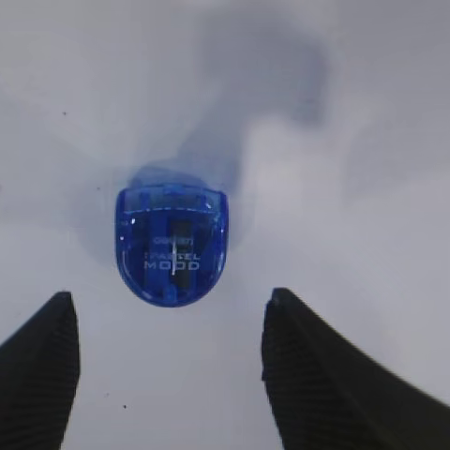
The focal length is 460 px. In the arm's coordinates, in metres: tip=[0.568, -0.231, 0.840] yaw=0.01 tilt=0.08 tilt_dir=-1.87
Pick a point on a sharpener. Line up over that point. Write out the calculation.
Sharpener: pixel (173, 246)
Where the gripper would land: (168, 248)
Gap right in the picture: about 0.001 m
Gap up in the picture: about 0.001 m
Picture right, in the arm's axes = (cos(yaw), sin(yaw)) = (cos(0.01), sin(0.01)) = (1.000, 0.010)
Picture up, in the arm's axes = (-sin(yaw), cos(yaw)) = (-0.010, 1.000)
Move = gap right * picture right + gap up * picture up = 0.001 * (1.000, 0.010) + 0.001 * (-0.010, 1.000) = (0.001, 0.001) m
Target = tip + move = (0.568, -0.231) + (0.001, 0.001) = (0.569, -0.230) m
Distance to move = sqrt(0.001^2 + 0.001^2) = 0.001 m
Already lined up (within 0.02 m)? 0.001 < 0.02, so yes
